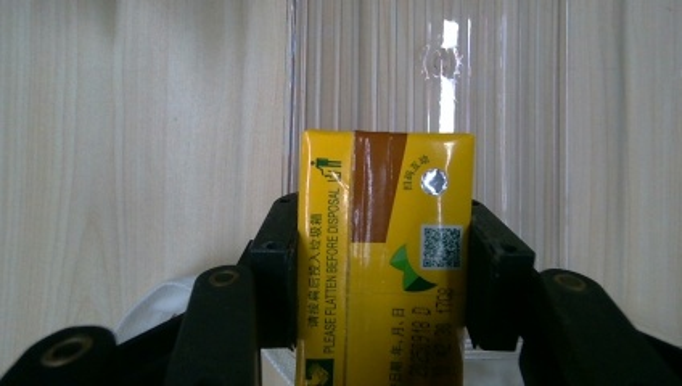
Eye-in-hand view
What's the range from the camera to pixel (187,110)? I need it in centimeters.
Approximately 19 cm.
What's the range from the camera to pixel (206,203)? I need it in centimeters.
Approximately 19 cm.
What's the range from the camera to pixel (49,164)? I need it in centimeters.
Approximately 18 cm.
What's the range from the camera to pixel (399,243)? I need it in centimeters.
Approximately 8 cm.
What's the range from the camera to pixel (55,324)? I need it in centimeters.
Approximately 18 cm.
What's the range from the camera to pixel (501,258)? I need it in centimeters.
Approximately 7 cm.
